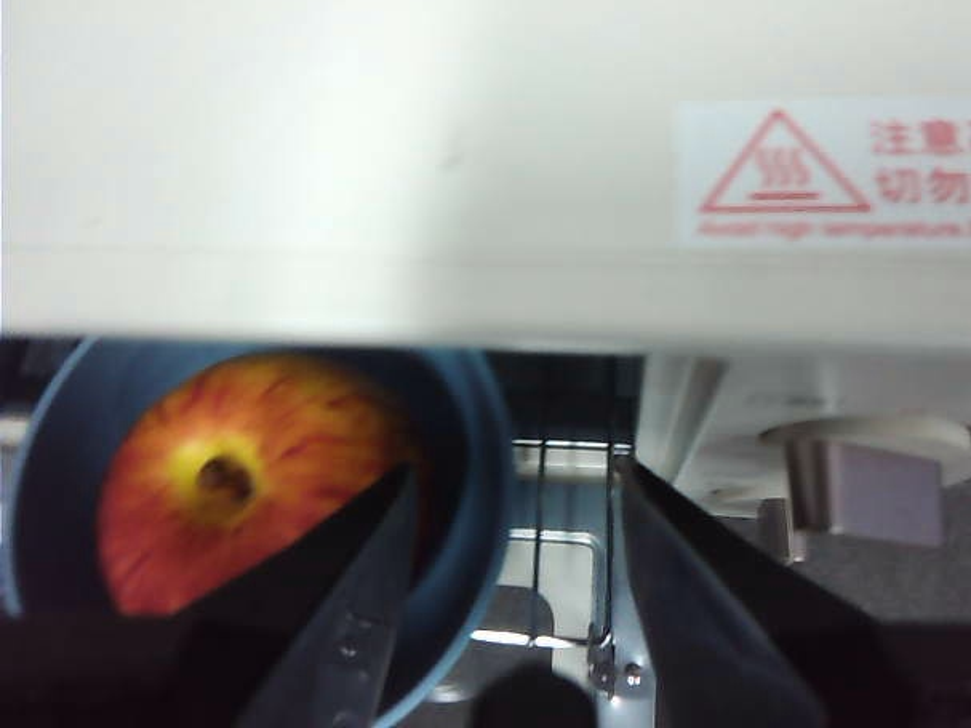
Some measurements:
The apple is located 0.064 m from the end effector's fingertips.
